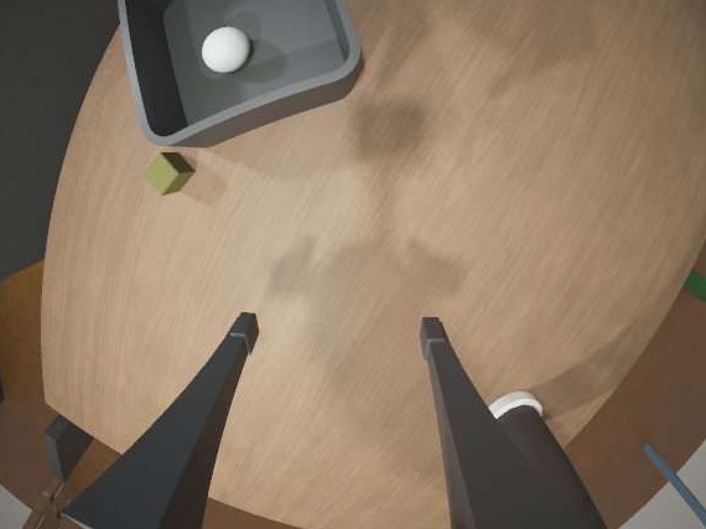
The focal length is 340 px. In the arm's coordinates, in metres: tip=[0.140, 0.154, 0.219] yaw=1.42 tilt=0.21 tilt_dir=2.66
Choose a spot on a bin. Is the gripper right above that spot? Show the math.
Bin: at (274, 61)
Spot straight below the gripper: (339, 231)
Gap right in the image ≈ -0.063 m
Gap up in the image ≈ 0.163 m
Image right, in the arm's axes = (cos(yaw), sin(yaw)) = (cos(1.42), sin(1.42)) = (0.150, 0.989)
Image up, in the arm's axes = (-sin(yaw), cos(yaw)) = (-0.989, 0.150)
Move = gap right × image right + gap up × image up = -0.063 × (0.150, 0.989) + 0.163 × (-0.989, 0.150) = (-0.171, -0.038) m
New position = tip + move = (0.140, 0.154) + (-0.171, -0.038) = (-0.031, 0.116) m
Length of the move = √((-0.171)² + (-0.038)²) = 0.175 m
Lined up (within 0.02 m)? 0.175 ≥ 0.02, so no
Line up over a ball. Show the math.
Ball: at (226, 50)
Spot straight below the gripper: (339, 231)
Gap right in the image ≈ -0.097 m
Gap up in the image ≈ 0.165 m
Image right, in the arm's axes = (cos(yaw), sin(yaw)) = (cos(1.42), sin(1.42)) = (0.150, 0.989)
Image up, in the arm's axes = (-sin(yaw), cos(yaw)) = (-0.989, 0.150)
Move = gap right × image right + gap up × image up = -0.097 × (0.150, 0.989) + 0.165 × (-0.989, 0.150) = (-0.178, -0.071) m
New position = tip + move = (0.140, 0.154) + (-0.178, -0.071) = (-0.038, 0.083) m
Length of the move = √((-0.178)² + (-0.071)²) = 0.192 m
Already lined up (within 0.02 m)? 0.192 ≥ 0.02, so no
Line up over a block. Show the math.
Block: at (169, 172)
Spot straight below the gripper: (339, 231)
Gap right in the image ≈ -0.151 m
Gap up in the image ≈ 0.064 m
Image right, in the arm's axes = (cos(yaw), sin(yaw)) = (cos(1.42), sin(1.42)) = (0.150, 0.989)
Image up, in the arm's axes = (-sin(yaw), cos(yaw)) = (-0.989, 0.150)
Move = gap right × image right + gap up × image up = -0.151 × (0.150, 0.989) + 0.064 × (-0.989, 0.150) = (-0.086, -0.140) m
New position = tip + move = (0.140, 0.154) + (-0.086, -0.140) = (0.054, 0.014) m
Length of the move = √((-0.086)² + (-0.140)²) = 0.164 m
Already lined up (within 0.02 m)? 0.164 ≥ 0.02, so no
